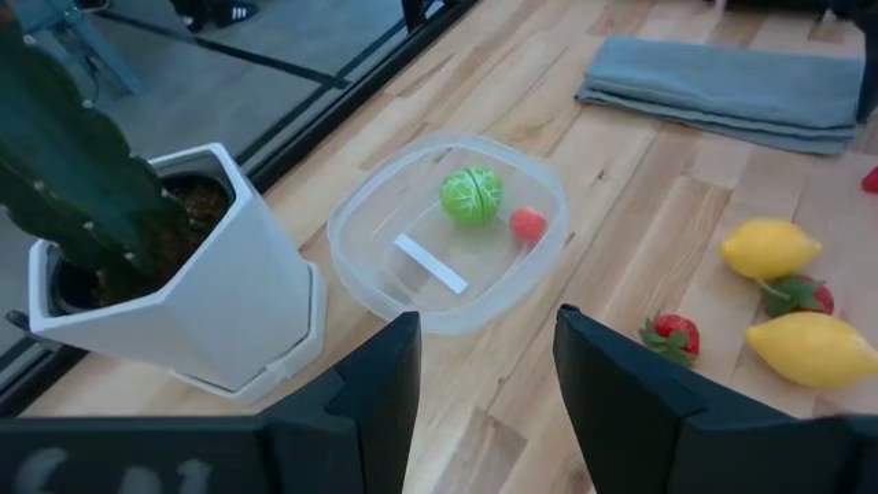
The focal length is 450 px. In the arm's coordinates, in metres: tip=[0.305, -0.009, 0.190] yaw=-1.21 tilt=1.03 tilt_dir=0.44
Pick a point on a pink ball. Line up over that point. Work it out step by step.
Pink ball: pixel (528, 220)
Spot straight below the gripper: (505, 492)
Offset right in the picture: about 0.034 m
Offset up in the picture: about 0.185 m
Picture right, in the arm's axes = (cos(yaw), sin(yaw)) = (cos(-1.21), sin(-1.21)) = (0.353, -0.936)
Picture up, in the arm's axes = (-sin(yaw), cos(yaw)) = (0.936, 0.353)
Move = offset right * picture right + offset up * picture up = 0.034 * (0.353, -0.936) + 0.185 * (0.936, 0.353) = (0.185, 0.033) m
Target = tip + move = (0.305, -0.009) + (0.185, 0.033) = (0.490, 0.024) m
Length of the move = sqrt(0.185^2 + 0.033^2) = 0.188 m
Lined up before moving (within 0.02 m)? 0.188 >= 0.02, so no
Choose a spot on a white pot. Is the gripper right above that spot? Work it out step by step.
White pot: pixel (227, 327)
Spot straight below the gripper: (505, 492)
Offset right in the picture: about -0.159 m
Offset up in the picture: about 0.079 m
Picture right, in the arm's axes = (cos(yaw), sin(yaw)) = (cos(-1.21), sin(-1.21)) = (0.353, -0.936)
Picture up, in the arm's axes = (-sin(yaw), cos(yaw)) = (0.936, 0.353)
Move = offset right * picture right + offset up * picture up = -0.159 * (0.353, -0.936) + 0.079 * (0.936, 0.353) = (0.018, 0.177) m
Target = tip + move = (0.305, -0.009) + (0.018, 0.177) = (0.323, 0.168) m
Length of the move = sqrt(0.018^2 + 0.177^2) = 0.178 m
Lined up (within 0.02 m)? 0.178 >= 0.02, so no
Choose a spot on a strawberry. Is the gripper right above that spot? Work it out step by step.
Strawberry: pixel (668, 334)
Spot straight below the gripper: (505, 492)
Offset right in the picture: about 0.110 m
Offset up in the picture: about 0.080 m
Picture right, in the arm's axes = (cos(yaw), sin(yaw)) = (cos(-1.21), sin(-1.21)) = (0.353, -0.936)
Picture up, in the arm's axes = (-sin(yaw), cos(yaw)) = (0.936, 0.353)
Move = offset right * picture right + offset up * picture up = 0.110 * (0.353, -0.936) + 0.080 * (0.936, 0.353) = (0.114, -0.075) m
Target = tip + move = (0.305, -0.009) + (0.114, -0.075) = (0.419, -0.084) m
Length of the move = sqrt(0.114^2 + (-0.075)^2) = 0.136 m
Lined up (within 0.02 m)? 0.136 >= 0.02, so no
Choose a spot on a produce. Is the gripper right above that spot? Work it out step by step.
Produce: pixel (812, 347)
Spot straight below the gripper: (505, 492)
Offset right in the picture: about 0.180 m
Offset up in the picture: about 0.060 m
Picture right, in the arm's axes = (cos(yaw), sin(yaw)) = (cos(-1.21), sin(-1.21)) = (0.353, -0.936)
Picture up, in the arm's axes = (-sin(yaw), cos(yaw)) = (0.936, 0.353)
Move = offset right * picture right + offset up * picture up = 0.180 * (0.353, -0.936) + 0.060 * (0.936, 0.353) = (0.120, -0.147) m
Target = tip + move = (0.305, -0.009) + (0.120, -0.147) = (0.425, -0.156) m
Length of the move = sqrt(0.120^2 + (-0.147)^2) = 0.190 m
Lined up (within 0.02 m)? 0.190 >= 0.02, so no
